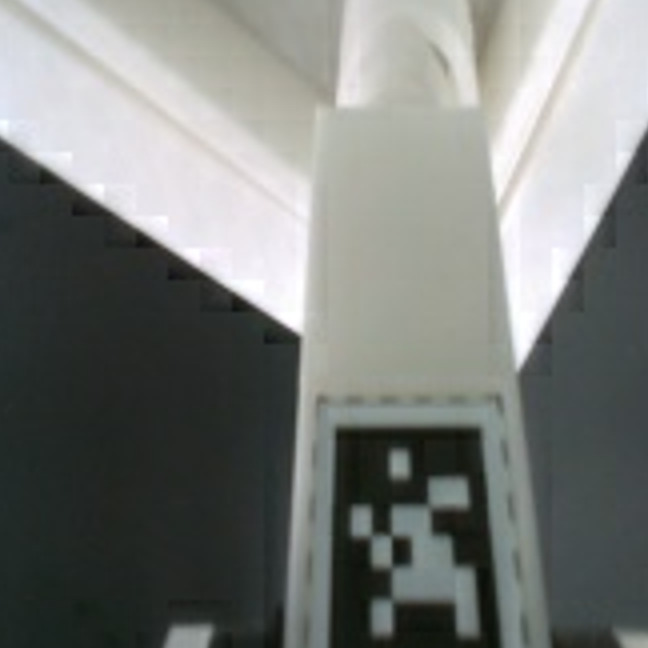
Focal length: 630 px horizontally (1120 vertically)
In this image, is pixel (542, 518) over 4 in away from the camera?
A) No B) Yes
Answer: B
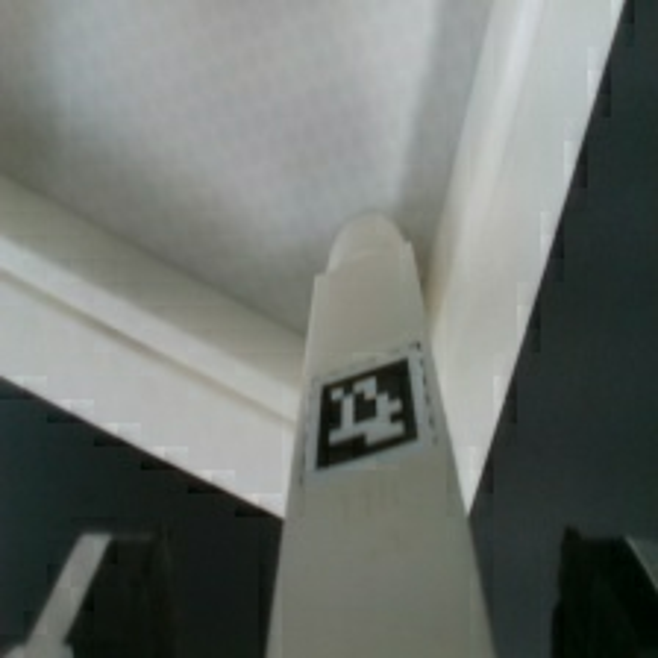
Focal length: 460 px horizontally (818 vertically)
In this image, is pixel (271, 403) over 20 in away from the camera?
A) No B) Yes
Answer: A
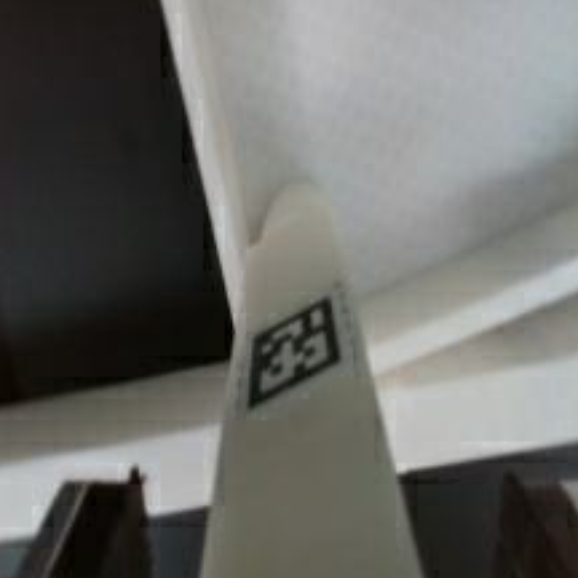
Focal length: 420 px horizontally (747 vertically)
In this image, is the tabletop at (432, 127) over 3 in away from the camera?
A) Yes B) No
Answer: A
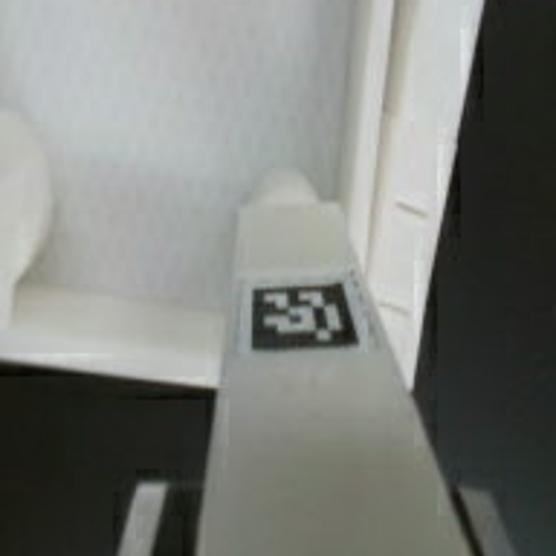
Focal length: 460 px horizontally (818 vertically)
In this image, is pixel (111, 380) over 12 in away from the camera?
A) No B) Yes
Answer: A
